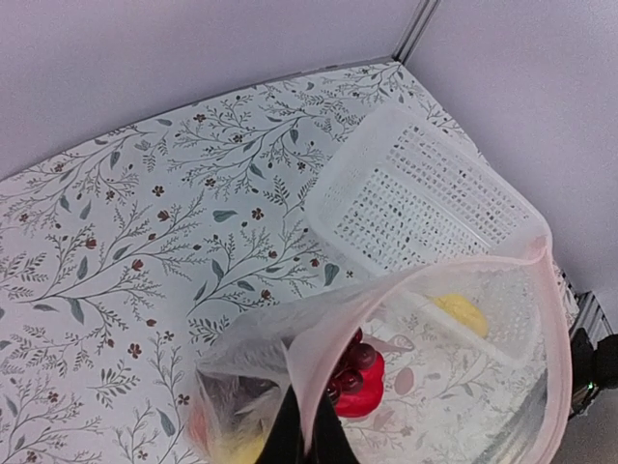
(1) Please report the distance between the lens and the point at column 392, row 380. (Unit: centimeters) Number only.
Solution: 38.6
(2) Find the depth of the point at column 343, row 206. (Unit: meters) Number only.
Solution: 0.473
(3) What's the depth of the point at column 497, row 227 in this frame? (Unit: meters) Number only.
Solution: 0.485
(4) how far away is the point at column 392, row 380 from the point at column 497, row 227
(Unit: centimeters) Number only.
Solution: 30.3
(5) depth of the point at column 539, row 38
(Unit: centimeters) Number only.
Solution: 44.2
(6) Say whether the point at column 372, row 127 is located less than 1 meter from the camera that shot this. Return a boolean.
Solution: true
